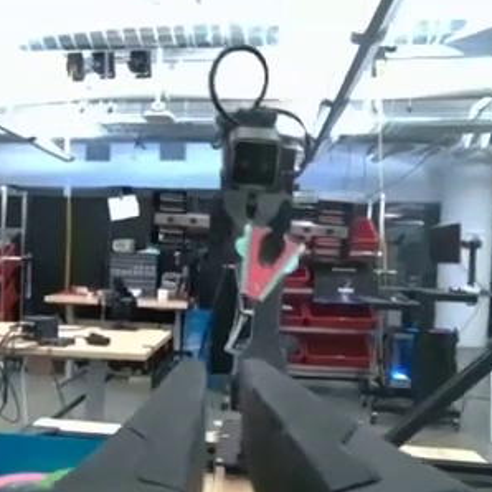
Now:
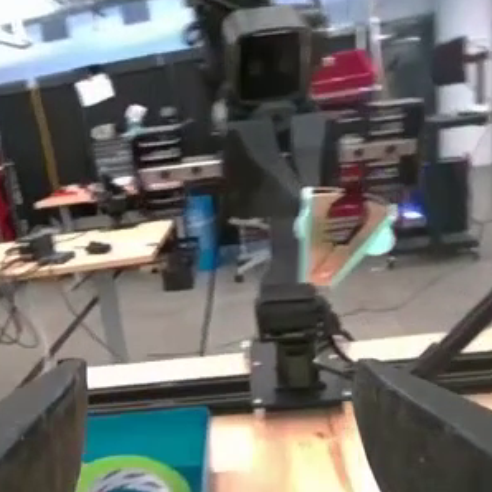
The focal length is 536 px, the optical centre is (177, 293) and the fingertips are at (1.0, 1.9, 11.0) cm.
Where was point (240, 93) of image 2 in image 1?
[231, 177]
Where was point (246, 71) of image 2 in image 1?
[238, 164]
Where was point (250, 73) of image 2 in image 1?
[240, 166]
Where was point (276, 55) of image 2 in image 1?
[260, 158]
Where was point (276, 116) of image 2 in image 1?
[251, 193]
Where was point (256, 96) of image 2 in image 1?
[242, 182]
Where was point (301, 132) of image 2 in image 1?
[264, 205]
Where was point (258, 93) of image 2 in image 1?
[243, 180]
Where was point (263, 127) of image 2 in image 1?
[240, 198]
